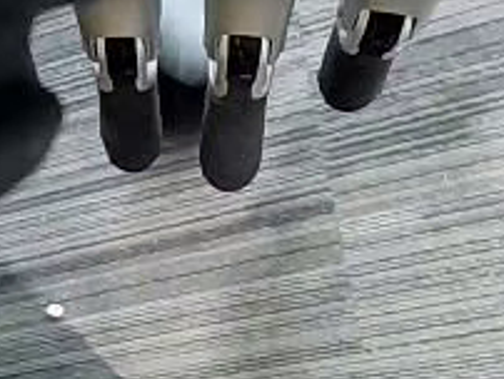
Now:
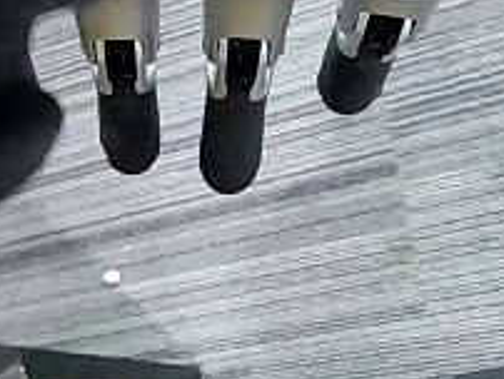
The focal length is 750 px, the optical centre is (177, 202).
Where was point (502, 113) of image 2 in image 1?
[433, 155]
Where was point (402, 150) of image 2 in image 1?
[339, 189]
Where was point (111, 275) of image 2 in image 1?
[54, 309]
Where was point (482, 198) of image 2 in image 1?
[415, 237]
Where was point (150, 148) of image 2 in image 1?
on the gripper
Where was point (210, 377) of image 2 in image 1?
out of view
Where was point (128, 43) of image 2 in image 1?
on the gripper
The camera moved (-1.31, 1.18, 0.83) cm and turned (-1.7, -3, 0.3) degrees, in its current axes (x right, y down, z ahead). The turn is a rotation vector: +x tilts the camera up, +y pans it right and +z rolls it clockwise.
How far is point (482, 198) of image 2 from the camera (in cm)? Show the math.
In image 1: (415, 237)
Lens distortion: small
With the camera's turn undone = (415, 237) rotated by (1.7, 3, -0.3) degrees = (459, 214)
Disparity in x = 459 - 482 = -23 px
Pixels from centre = 459 - 177 = 282 px
Depth = (focal length * move right - pixels from centre * move ahead) / disparity = (750 * (-1.31) - 282 * 0.83) / (-23) = (-982.5 - 234.06) / (-23) = -1216.56 / (-23) = 52.9 cm
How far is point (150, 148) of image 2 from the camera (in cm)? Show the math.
In image 1: it moves with the camera, so can't triangulate
Depth ~ 17.9 cm
